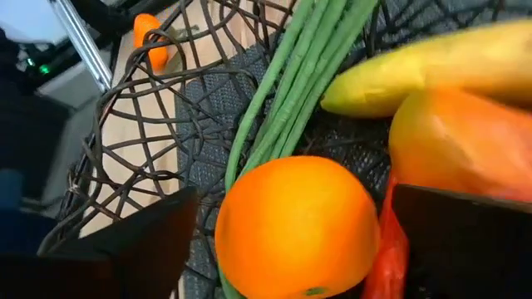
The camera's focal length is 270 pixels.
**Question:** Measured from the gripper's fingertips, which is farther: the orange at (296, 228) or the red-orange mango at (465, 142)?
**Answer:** the red-orange mango

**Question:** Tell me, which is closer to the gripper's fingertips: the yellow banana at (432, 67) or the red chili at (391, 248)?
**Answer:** the red chili

